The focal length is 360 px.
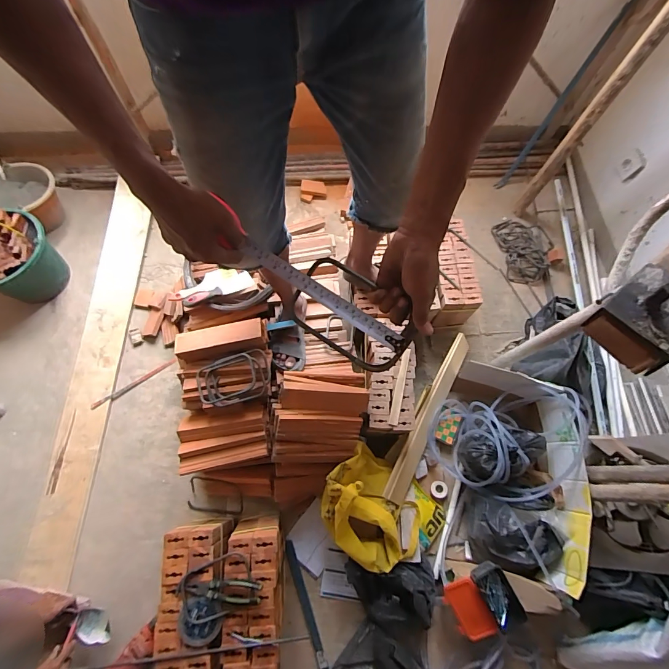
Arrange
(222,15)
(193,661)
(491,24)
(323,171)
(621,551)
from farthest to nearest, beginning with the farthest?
(323,171) → (621,551) → (193,661) → (222,15) → (491,24)

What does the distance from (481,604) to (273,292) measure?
1.00 m

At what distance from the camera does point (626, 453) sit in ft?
3.51

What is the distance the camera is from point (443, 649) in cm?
103.2

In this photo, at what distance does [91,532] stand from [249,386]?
28.64 inches

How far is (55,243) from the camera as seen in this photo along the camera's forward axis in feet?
4.60

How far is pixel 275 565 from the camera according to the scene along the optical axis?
2.970 feet

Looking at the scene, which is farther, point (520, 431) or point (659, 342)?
point (520, 431)

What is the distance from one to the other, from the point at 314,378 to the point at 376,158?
612mm

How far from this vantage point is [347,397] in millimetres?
1011

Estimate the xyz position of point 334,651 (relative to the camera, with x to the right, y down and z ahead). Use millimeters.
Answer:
(1, 892, 1015)

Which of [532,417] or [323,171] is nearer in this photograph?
[532,417]

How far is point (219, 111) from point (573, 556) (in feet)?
4.14

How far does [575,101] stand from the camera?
1.54 m

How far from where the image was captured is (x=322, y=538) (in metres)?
1.13

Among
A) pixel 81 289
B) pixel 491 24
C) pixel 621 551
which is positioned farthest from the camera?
pixel 81 289

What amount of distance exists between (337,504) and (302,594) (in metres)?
0.36

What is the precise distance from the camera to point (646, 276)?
0.39 m

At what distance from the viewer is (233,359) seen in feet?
3.11

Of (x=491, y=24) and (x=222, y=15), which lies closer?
(x=491, y=24)

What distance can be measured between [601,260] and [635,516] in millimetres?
949

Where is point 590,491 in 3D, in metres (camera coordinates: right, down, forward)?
(0.699, 0.429, 0.984)

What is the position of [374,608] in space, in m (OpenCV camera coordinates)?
(0.113, 0.766, 1.008)
